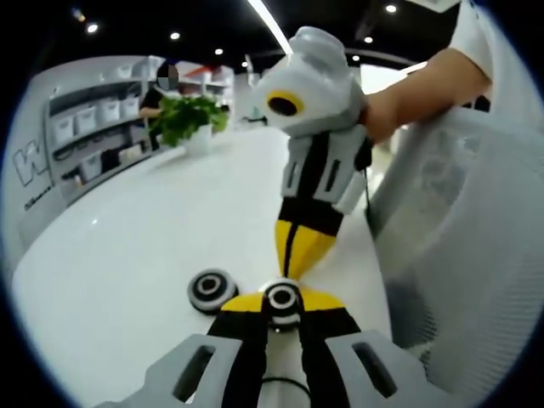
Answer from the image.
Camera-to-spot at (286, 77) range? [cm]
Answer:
9.6cm
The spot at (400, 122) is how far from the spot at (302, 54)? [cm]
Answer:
14.9cm
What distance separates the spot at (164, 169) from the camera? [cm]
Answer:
60.3cm
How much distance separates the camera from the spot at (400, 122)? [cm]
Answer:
16.3cm
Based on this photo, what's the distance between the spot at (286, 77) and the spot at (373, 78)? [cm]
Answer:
551.5cm
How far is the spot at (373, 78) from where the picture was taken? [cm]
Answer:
347.9cm
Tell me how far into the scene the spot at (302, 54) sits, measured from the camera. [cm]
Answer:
9.1cm
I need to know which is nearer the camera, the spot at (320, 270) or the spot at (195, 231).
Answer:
the spot at (320, 270)
